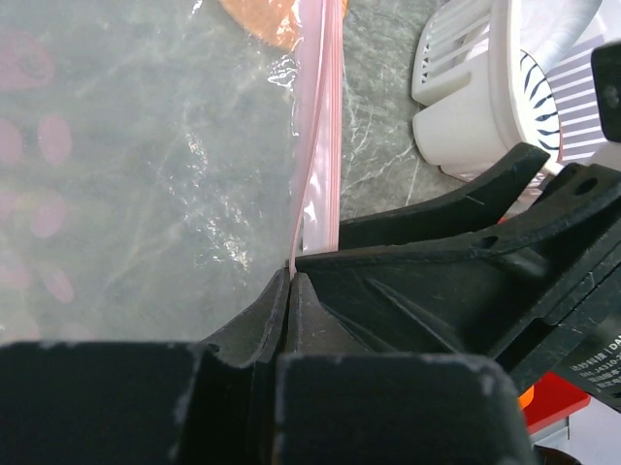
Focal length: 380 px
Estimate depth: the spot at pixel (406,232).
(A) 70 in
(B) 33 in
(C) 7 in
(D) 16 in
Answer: (C)
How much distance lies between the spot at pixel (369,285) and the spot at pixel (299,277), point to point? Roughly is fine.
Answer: 1 in
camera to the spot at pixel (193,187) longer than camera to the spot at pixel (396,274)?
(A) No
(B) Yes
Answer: (B)
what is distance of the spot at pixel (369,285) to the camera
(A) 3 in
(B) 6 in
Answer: (B)
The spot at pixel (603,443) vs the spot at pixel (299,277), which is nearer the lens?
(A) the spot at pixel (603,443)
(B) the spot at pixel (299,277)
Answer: (B)
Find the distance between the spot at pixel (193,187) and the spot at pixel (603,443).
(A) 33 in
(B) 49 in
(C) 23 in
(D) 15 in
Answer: (A)
